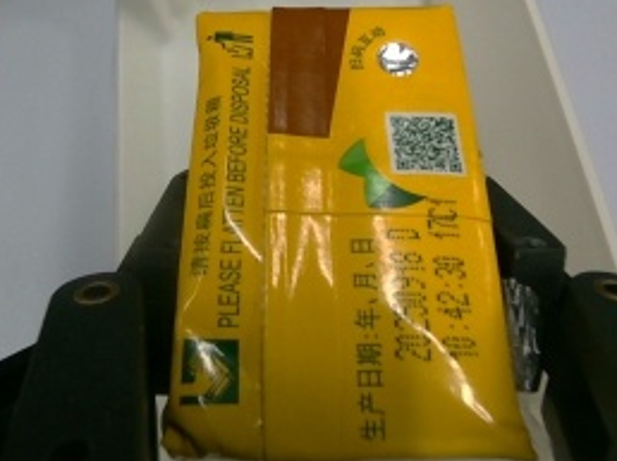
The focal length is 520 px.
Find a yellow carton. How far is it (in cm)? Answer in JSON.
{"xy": [343, 366], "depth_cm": 6.9}
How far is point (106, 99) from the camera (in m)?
0.311
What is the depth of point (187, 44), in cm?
32.2
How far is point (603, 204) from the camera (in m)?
0.200
